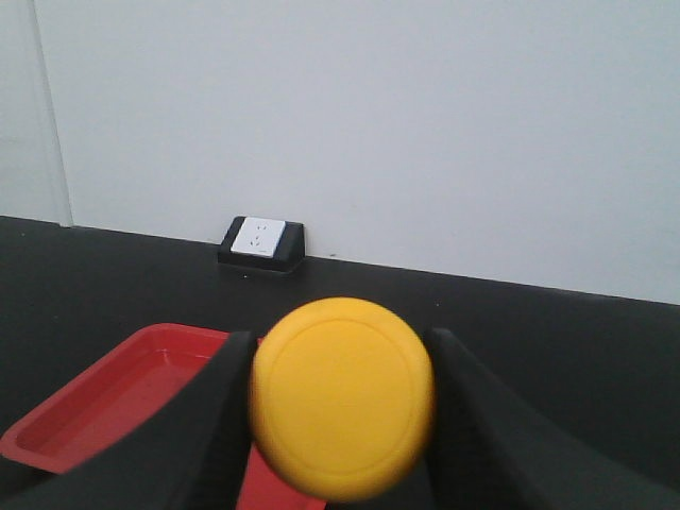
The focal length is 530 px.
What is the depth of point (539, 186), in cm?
87.2
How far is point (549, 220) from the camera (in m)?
0.886
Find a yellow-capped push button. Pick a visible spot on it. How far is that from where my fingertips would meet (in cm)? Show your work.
Where the fingertips would meet: pixel (339, 370), depth ~ 12.0 cm
Yellow-capped push button: pixel (342, 398), depth ~ 9.2 cm
Ahead = object depth - fingertip depth = 9.2 - 12.0 = -2.8 cm
Right of the fingertips ~ 0.1 cm
Down from the fingertips ~ -0.2 cm
Total distance = sqrt(ahead**2 + right**2 + down**2) = sqrt((-2.8)**2 + 0.1**2 + (-0.2)**2) = 2.8 cm
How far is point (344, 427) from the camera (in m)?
0.087
